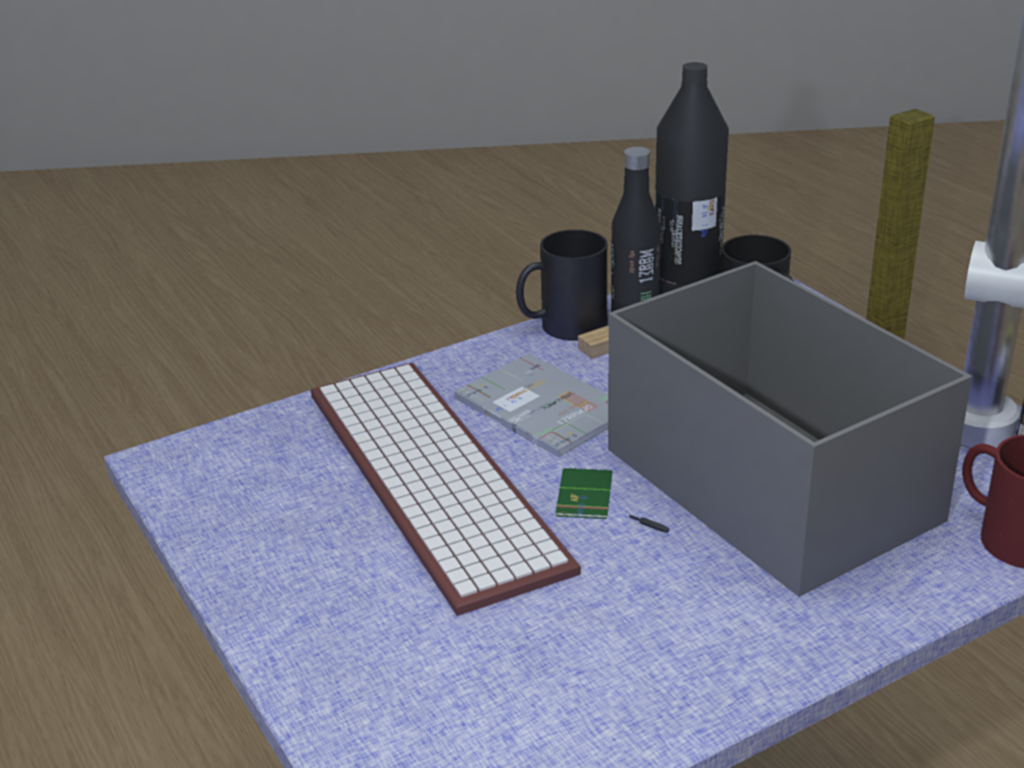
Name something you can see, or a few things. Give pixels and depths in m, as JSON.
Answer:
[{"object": "book", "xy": [539, 404], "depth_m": 1.540}, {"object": "keyboard", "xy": [443, 489], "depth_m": 1.395}]

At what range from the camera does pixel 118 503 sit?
2.906 meters

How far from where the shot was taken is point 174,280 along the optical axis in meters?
3.807

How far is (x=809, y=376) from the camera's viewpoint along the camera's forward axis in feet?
4.769

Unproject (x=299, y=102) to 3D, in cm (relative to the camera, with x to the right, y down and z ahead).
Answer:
(-70.5, -93.4, 447.6)

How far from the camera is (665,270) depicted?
1718mm

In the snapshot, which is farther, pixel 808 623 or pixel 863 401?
pixel 863 401

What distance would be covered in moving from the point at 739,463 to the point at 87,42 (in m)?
3.639

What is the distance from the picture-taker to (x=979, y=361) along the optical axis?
1417 millimetres

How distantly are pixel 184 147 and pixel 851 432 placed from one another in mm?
3722

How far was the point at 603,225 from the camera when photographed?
4.022 meters

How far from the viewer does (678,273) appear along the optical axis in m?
1.708

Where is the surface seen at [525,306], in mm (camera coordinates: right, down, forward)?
(17, -96, 1671)

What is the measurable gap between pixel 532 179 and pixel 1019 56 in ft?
10.308

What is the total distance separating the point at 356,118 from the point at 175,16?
657mm

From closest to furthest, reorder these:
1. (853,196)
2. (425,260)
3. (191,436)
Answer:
(191,436)
(425,260)
(853,196)

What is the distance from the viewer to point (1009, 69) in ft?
14.915

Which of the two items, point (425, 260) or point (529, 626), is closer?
point (529, 626)
